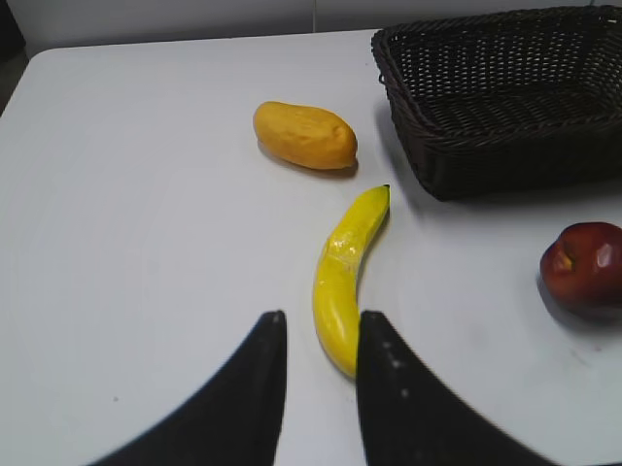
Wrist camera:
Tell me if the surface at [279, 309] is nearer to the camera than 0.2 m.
No.

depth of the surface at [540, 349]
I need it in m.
0.347 m.

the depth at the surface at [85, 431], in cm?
31.8 cm.

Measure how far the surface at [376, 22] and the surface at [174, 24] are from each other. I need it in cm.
27.7 cm.

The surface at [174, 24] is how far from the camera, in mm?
651 mm.

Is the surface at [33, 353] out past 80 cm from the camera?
No.

